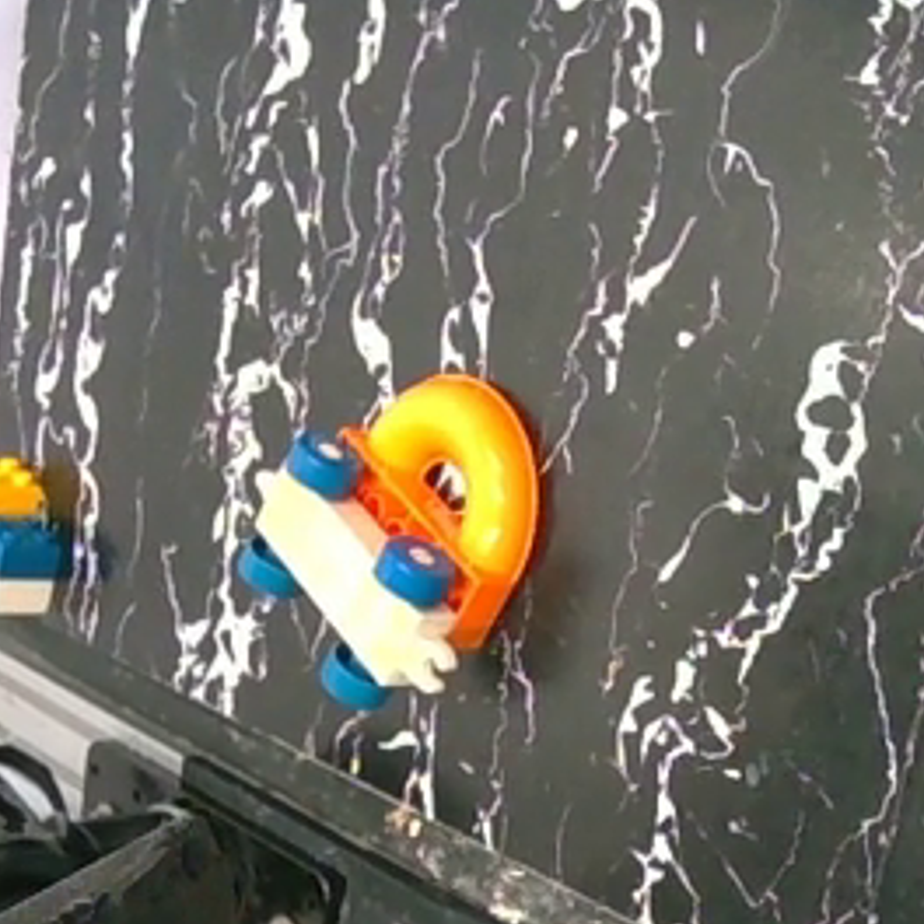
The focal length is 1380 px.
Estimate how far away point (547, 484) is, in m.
0.489
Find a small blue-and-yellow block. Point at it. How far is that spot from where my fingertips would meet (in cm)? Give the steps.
Where the fingertips would meet: pixel (618, 851), depth ≈ 14.9 cm
Small blue-and-yellow block: pixel (12, 540), depth ≈ 69.5 cm
Ahead = object depth − fingertip depth = 69.5 − 14.9 = 54.6 cm
Right of the fingertips ≈ -31.3 cm
Down from the fingertips ≈ -8.5 cm
Total distance = √(ahead² + right² + down²) = √(54.6² + (-31.3)² + (-8.5)²) = 63.5 cm
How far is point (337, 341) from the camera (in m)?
0.560
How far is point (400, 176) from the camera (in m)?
0.532
